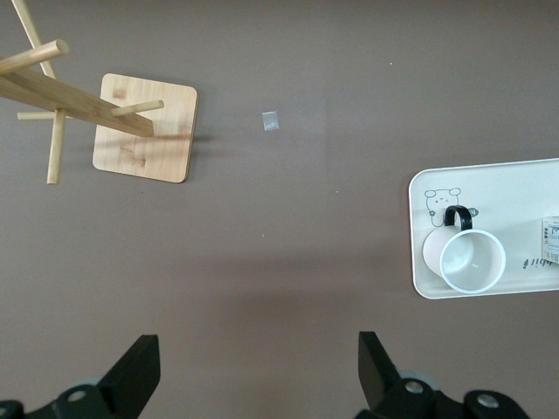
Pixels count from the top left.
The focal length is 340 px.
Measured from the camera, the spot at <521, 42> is 53.7 centimetres away.
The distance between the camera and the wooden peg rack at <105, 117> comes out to 42.0 centimetres.
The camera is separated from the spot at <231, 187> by 57.5 centimetres.
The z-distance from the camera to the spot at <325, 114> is 55.9 centimetres.
